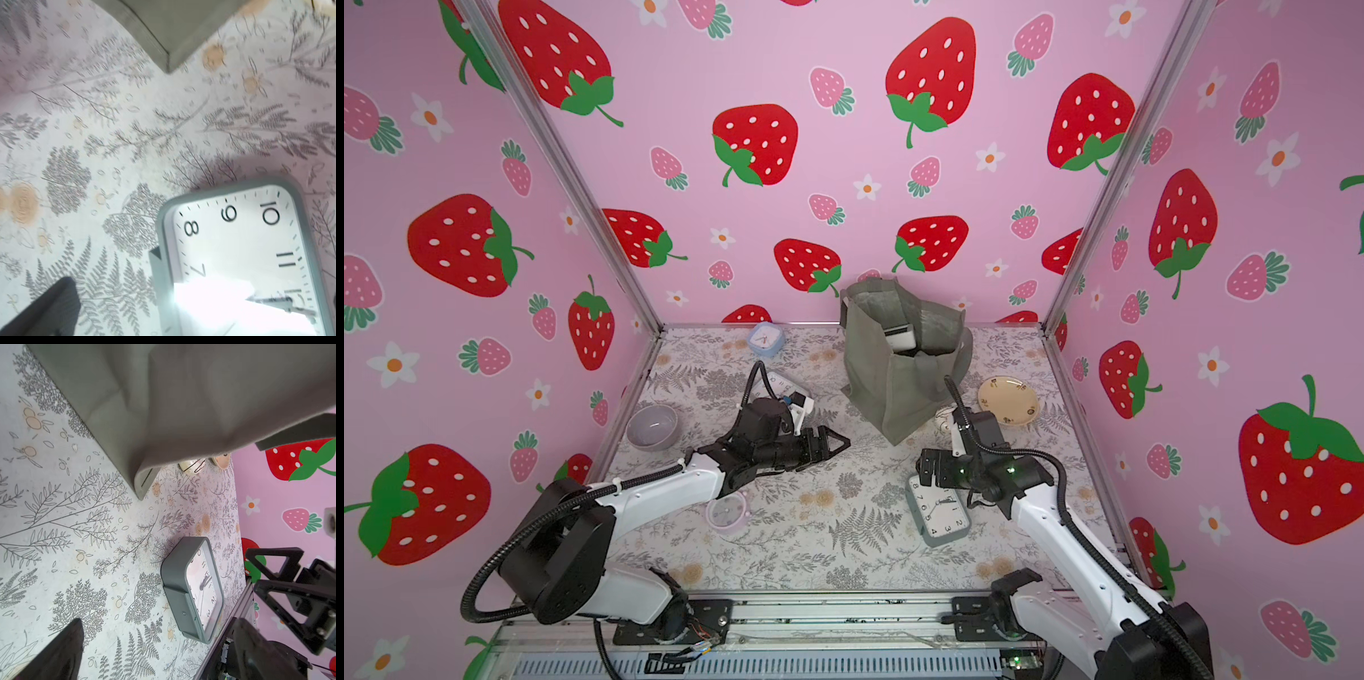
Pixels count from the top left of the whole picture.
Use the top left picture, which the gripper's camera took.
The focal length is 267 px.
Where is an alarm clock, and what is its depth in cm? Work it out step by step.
Location: (243, 259)
Opposite edges: (157, 304), (321, 278)
Size in pixels = sqrt((321 - 157)^2 + (304 - 278)^2) = 166 px
Actual size: about 10.7 cm
Distance = focal length * actual size / size in pixels = 267 * 10.7 / 166 = 17.2 cm
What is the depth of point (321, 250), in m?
0.188
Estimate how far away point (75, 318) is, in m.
0.096
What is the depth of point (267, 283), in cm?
16.8
